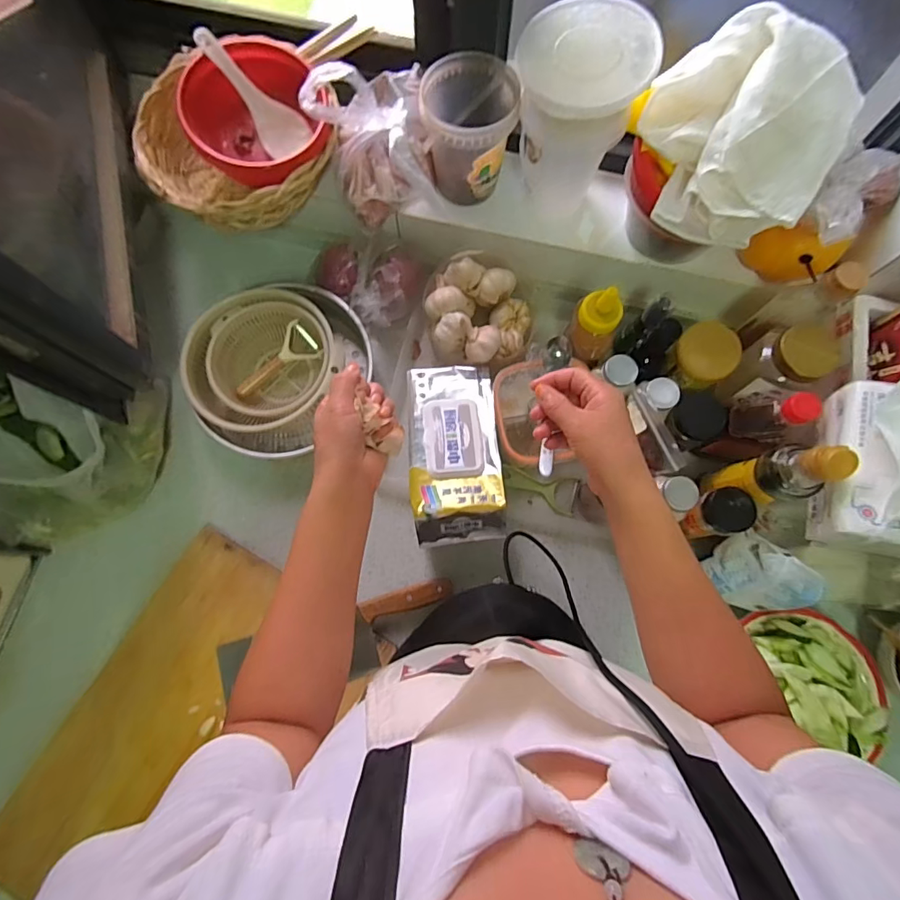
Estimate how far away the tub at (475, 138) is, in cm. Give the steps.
Edge pixels: (468, 51), (468, 206)
True size ≈ 20.1 cm
Size in pixels = 206 − 51 = 155 px
Focal length ≈ 490 px
Depth = focal length × true size ÷ size in pixels = 490 × 20.1 ÷ 155 = 63.5 cm
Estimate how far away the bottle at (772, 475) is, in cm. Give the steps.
Edge pixels: (703, 490), (859, 461)
True size ≈ 18.4 cm
Size in pixels = √((859 − 703)² + (490 − 461)²) = 159 px
Depth = focal length × true size ÷ size in pixels = 490 × 18.4 ÷ 159 = 56.7 cm
